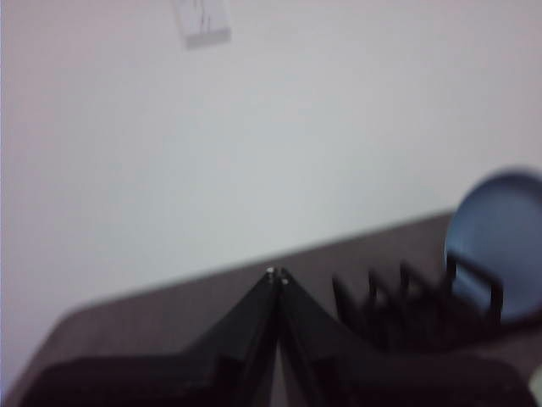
Do you see a rack anywhere?
=> Yes
What is the distance between pixel (x=151, y=255) and the blue plate @ (x=500, y=237), measured point to point, in cm?
=> Straight line: 61.9 centimetres.
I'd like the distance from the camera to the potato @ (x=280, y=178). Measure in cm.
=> I don't see the potato anywhere in the frame.
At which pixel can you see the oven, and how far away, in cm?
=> The camera can't see the oven from here.
closer one? pixel (x=403, y=210) / pixel (x=87, y=217)
=> Pixel (x=87, y=217).
If I'm looking through this camera, how far away is pixel (x=462, y=285), in cm?
=> Approximately 52.6 centimetres.
